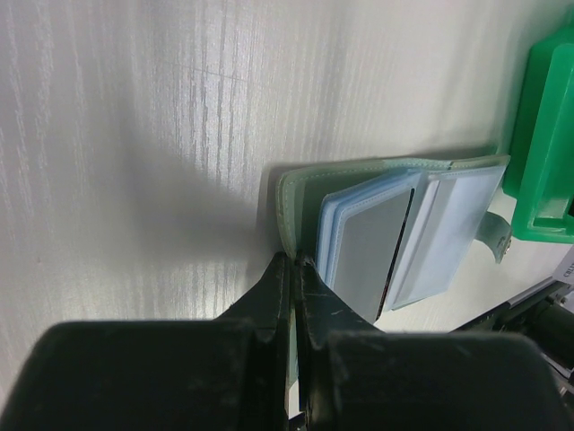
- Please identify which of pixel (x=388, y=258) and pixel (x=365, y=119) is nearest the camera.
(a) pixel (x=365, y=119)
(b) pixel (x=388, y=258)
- (a)
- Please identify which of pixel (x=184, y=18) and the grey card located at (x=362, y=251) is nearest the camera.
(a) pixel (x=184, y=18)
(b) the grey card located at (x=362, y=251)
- (a)
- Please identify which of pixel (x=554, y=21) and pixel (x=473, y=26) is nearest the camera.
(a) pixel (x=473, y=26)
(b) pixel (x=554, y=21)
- (a)
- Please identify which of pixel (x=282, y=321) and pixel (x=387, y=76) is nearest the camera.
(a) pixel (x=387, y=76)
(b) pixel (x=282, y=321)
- (b)
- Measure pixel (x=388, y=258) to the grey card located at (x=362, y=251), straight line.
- 1.0 inches.
